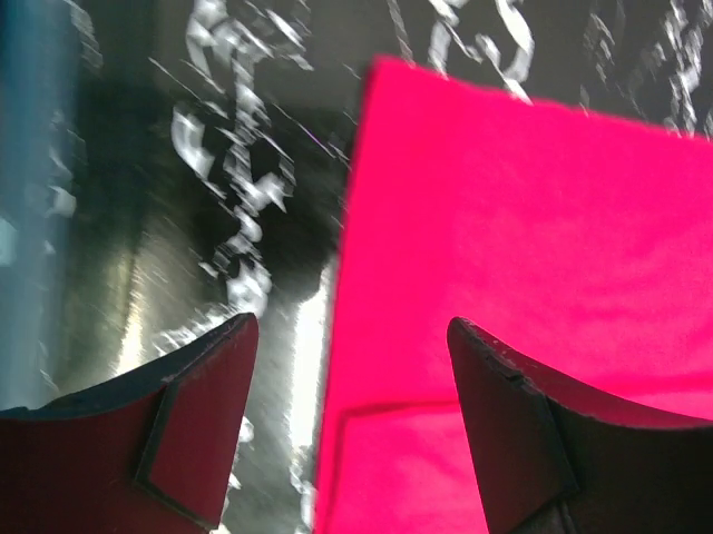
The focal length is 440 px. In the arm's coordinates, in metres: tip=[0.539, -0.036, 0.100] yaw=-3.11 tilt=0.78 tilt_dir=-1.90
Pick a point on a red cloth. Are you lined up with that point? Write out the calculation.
Red cloth: at (548, 223)
Spot straight below the gripper: (302, 285)
Offset right in the picture ≈ 0.150 m
Offset up in the picture ≈ 0.032 m
Picture right, in the arm's axes = (cos(yaw), sin(yaw)) = (cos(-3.11), sin(-3.11)) = (-1.000, -0.032)
Picture up, in the arm's axes = (-sin(yaw), cos(yaw)) = (0.032, -1.000)
Move = offset right · picture right + offset up · picture up = 0.150 · (-1.000, -0.032) + 0.032 · (0.032, -1.000) = (-0.149, -0.037) m
Goal = tip + move = (0.539, -0.036) + (-0.149, -0.037) = (0.390, -0.073) m
Length of the move = √((-0.149)² + (-0.037)²) = 0.154 m
Lined up (within 0.02 m)? 0.154 ≥ 0.02, so no
